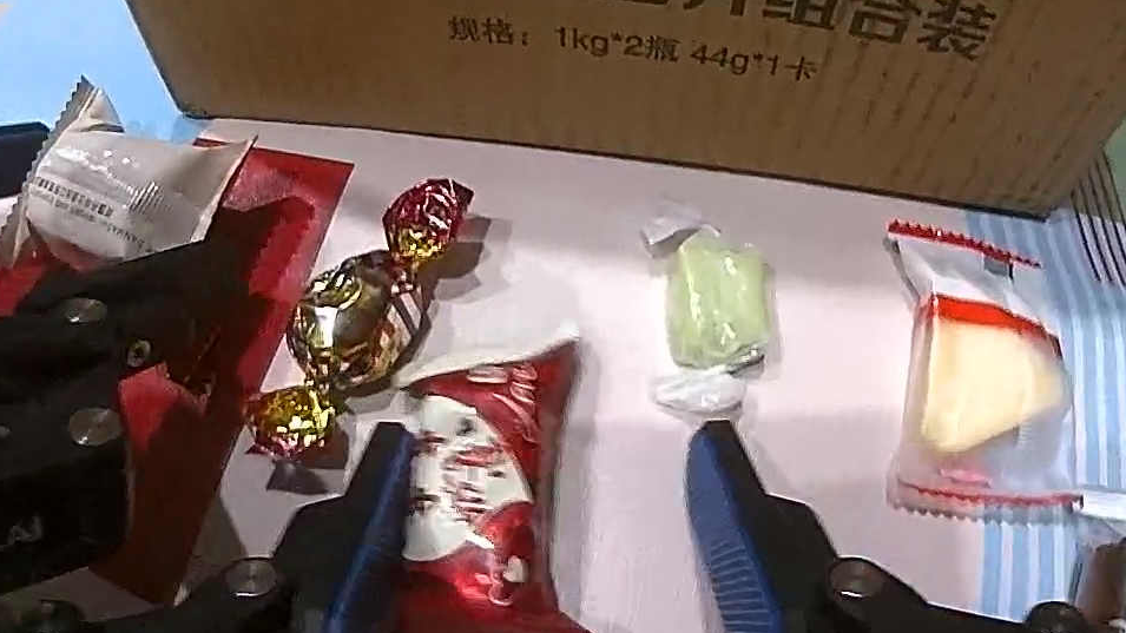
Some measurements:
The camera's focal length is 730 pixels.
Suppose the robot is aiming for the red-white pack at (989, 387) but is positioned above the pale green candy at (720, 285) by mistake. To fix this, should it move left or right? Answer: Right.
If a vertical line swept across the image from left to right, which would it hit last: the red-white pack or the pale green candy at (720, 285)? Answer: The red-white pack.
